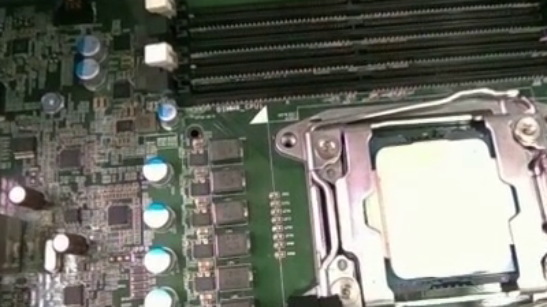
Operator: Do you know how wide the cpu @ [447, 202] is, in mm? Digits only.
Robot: 49
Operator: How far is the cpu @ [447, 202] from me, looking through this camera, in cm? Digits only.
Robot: 17.5
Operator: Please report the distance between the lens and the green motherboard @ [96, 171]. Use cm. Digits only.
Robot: 18.4
